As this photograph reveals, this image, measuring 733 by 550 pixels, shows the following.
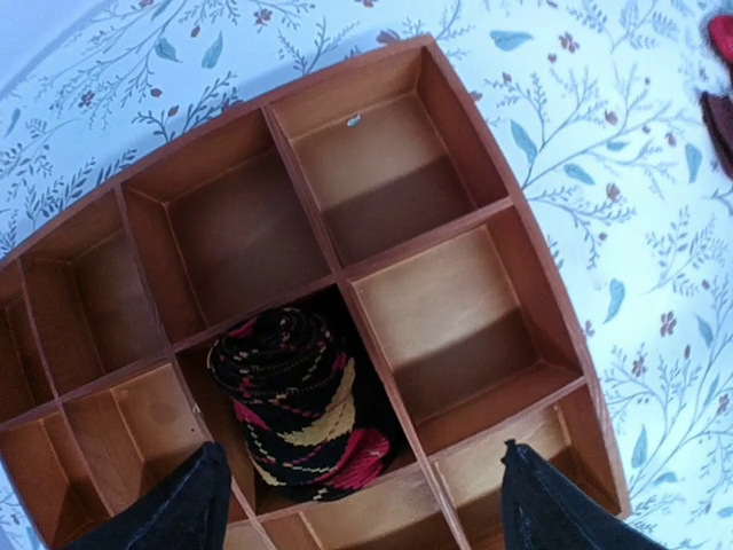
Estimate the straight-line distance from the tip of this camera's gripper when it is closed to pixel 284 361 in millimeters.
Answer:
52

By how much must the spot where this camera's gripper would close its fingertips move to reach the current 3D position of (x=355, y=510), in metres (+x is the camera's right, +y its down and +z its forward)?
(-0.005, 0.087, 0.104)

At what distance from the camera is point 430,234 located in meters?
0.170

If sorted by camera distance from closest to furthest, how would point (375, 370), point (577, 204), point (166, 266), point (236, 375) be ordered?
point (236, 375) → point (375, 370) → point (166, 266) → point (577, 204)

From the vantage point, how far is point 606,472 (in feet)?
0.517

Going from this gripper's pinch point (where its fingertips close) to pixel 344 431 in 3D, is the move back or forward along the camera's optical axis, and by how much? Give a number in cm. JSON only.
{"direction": "forward", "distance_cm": 5.8}

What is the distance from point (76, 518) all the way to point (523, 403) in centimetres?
29.7

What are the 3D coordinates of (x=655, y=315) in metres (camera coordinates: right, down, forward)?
(0.187, 0.029, 0.201)

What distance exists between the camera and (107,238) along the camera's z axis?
20.7 centimetres

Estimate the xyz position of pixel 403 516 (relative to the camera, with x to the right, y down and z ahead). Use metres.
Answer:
(0.024, 0.144, 0.196)

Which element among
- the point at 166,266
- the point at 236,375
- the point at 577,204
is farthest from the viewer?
the point at 577,204

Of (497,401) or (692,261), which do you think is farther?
(692,261)

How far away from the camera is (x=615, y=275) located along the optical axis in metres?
0.204

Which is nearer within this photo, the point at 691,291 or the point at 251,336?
the point at 251,336

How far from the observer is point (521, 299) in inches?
7.80

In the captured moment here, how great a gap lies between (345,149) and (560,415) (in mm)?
196

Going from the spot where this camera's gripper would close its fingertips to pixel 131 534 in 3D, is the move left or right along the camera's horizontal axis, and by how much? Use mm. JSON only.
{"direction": "left", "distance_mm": 42}

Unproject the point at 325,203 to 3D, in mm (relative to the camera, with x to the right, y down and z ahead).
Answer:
(-20, -36, 208)

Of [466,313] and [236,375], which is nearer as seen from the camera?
[236,375]

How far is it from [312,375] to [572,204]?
0.582 ft

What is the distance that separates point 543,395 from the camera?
0.158 m

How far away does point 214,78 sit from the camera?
21.9 cm

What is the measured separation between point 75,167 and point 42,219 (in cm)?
4.5

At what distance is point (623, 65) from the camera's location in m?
0.214

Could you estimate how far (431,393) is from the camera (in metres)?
0.199

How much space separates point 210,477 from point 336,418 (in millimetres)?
69

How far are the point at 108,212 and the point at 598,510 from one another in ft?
0.776
